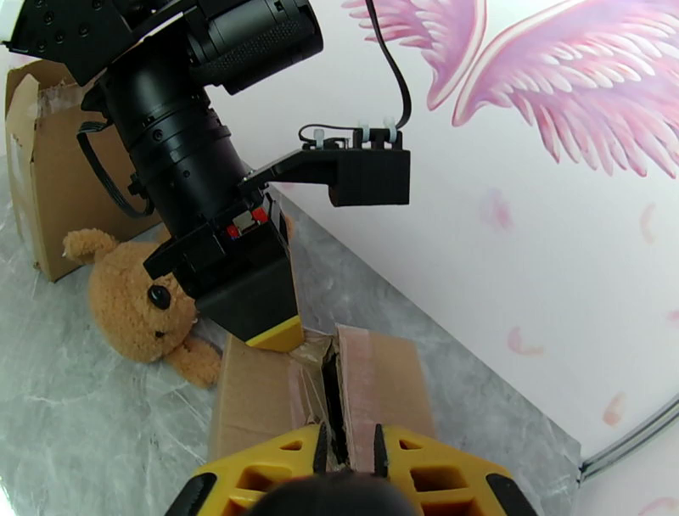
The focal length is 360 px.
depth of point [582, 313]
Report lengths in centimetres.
Close to 42 centimetres.

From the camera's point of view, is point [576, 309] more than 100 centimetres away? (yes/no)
no

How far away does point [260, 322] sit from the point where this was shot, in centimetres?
Looks like 19 centimetres.

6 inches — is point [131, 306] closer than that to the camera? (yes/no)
no

